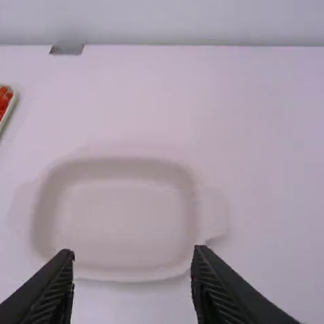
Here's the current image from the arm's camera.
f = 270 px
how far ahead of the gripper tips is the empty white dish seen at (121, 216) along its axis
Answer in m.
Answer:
0.193 m
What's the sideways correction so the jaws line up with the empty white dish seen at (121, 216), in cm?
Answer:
Left: 1.5 cm
